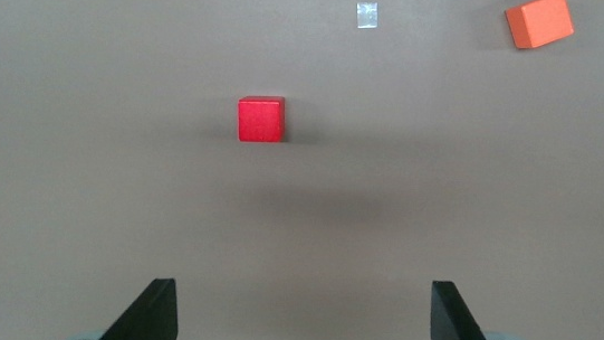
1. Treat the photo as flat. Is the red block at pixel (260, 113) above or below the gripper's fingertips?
above
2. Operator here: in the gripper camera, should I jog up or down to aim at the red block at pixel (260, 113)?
up
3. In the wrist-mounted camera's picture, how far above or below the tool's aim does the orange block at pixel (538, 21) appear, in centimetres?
up by 15.0 cm
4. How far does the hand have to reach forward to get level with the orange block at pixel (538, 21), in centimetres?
about 32.7 cm
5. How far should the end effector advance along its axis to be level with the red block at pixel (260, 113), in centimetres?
about 34.2 cm
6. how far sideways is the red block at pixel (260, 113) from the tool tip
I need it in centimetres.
left by 7.4 cm
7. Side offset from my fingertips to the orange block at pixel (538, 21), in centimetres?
right by 23.8 cm
